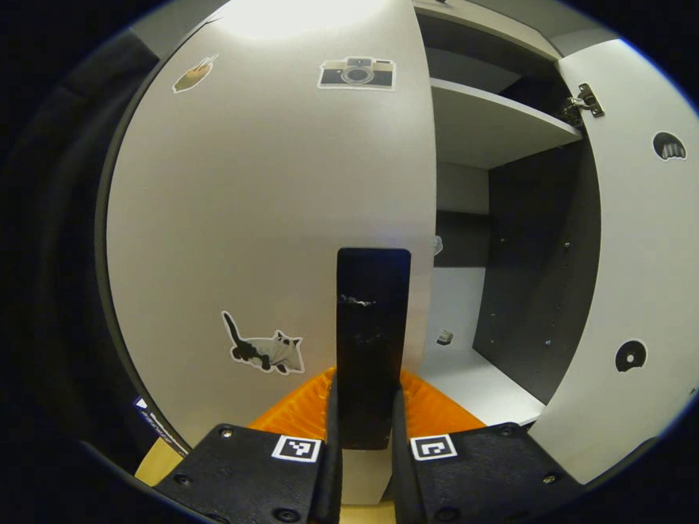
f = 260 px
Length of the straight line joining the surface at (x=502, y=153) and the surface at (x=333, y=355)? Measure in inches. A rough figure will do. 16 inches
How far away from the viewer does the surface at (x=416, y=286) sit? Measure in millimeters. 142 millimeters
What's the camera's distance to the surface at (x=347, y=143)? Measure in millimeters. 134 millimeters
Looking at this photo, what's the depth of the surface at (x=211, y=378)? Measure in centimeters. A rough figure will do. 15 centimeters
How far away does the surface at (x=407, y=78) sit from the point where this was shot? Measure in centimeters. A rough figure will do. 13 centimeters
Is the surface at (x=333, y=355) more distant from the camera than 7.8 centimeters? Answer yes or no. yes
